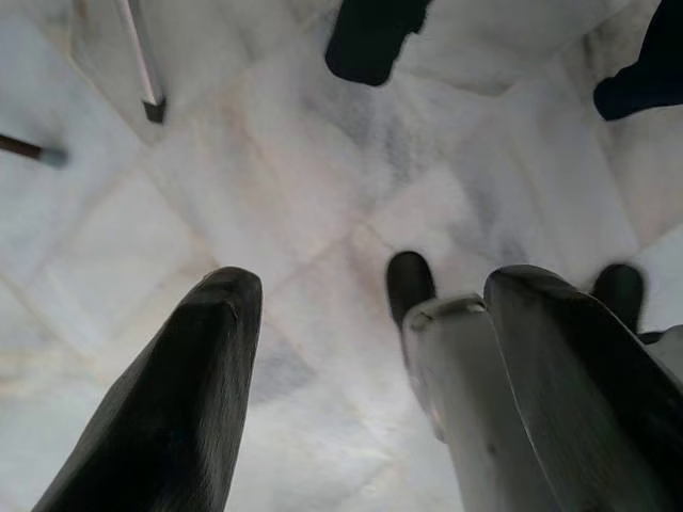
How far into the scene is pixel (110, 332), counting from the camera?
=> Around 0.647 meters.
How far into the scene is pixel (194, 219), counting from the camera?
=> Around 0.632 meters.
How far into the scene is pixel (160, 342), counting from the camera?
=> Around 0.066 meters.
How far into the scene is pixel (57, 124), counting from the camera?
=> Around 0.620 meters.
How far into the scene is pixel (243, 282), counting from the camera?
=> Around 0.089 meters.
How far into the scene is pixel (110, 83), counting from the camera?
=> Around 0.616 meters.
